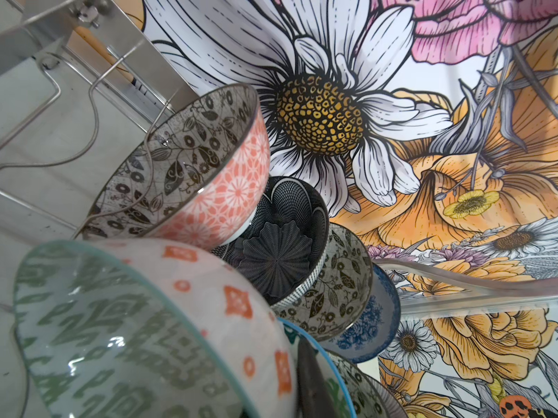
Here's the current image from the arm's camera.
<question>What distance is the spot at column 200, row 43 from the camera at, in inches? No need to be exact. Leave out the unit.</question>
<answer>9</answer>
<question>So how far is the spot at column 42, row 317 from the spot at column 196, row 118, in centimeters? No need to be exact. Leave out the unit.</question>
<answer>14</answer>
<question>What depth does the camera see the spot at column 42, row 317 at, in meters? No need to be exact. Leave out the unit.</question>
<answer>0.09</answer>
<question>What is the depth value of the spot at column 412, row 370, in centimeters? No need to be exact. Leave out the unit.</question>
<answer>55</answer>
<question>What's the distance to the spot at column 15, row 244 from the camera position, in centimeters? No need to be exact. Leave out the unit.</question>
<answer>14</answer>
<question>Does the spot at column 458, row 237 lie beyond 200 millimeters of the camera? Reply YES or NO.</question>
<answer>YES</answer>
